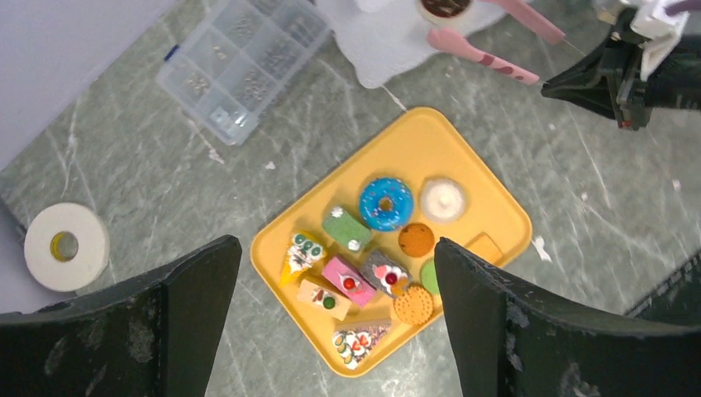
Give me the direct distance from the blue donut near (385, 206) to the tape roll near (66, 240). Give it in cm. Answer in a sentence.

The distance from the blue donut near (385, 206) to the tape roll near (66, 240) is 44.6 cm.

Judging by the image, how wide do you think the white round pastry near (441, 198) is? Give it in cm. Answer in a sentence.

The breadth of the white round pastry near (441, 198) is about 5.5 cm.

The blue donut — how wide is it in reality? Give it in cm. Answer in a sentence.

The blue donut measures 6.5 cm across.

